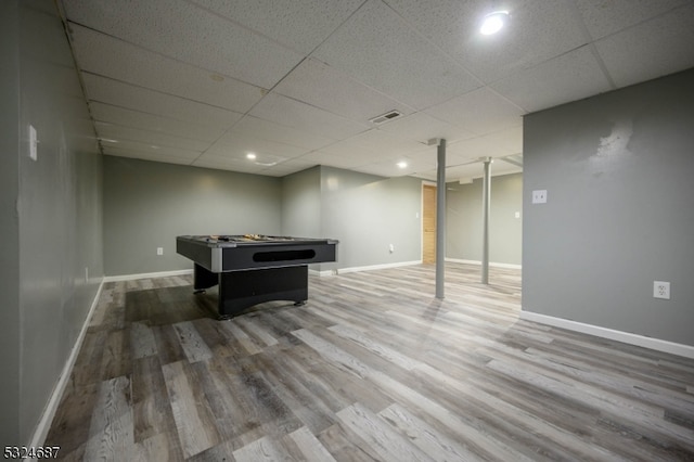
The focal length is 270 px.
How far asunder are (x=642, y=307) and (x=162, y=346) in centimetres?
377

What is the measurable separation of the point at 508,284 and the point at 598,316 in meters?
2.11

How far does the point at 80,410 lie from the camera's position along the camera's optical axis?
132 cm

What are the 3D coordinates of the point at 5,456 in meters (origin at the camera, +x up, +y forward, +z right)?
(-0.71, 0.85, -1.08)

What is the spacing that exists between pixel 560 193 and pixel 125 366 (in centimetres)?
376

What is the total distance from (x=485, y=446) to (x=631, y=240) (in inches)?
86.9

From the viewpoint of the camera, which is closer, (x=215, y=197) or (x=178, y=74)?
(x=178, y=74)

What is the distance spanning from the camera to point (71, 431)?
118 centimetres

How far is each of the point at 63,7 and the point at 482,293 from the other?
4649mm

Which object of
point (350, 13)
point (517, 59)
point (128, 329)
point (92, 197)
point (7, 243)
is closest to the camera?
point (7, 243)

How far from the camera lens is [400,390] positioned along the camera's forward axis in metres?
1.49

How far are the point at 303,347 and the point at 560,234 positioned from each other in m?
2.55

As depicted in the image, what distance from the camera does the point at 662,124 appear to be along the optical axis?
2.05m

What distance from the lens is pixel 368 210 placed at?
5.86 meters

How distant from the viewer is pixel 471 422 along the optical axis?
1.25 metres

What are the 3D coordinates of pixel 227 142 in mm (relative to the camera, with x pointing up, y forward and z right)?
(1232, 3740, -1670)

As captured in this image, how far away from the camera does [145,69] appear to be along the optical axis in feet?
6.58

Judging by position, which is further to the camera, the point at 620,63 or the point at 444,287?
the point at 444,287

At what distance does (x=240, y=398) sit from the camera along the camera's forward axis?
1.42 meters

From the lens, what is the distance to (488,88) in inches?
88.1

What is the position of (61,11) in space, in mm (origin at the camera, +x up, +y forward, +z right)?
(1190, 1454, -1548)

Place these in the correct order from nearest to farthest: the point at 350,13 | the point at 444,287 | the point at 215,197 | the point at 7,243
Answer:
the point at 7,243 < the point at 350,13 < the point at 444,287 < the point at 215,197

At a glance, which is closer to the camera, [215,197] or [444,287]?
[444,287]
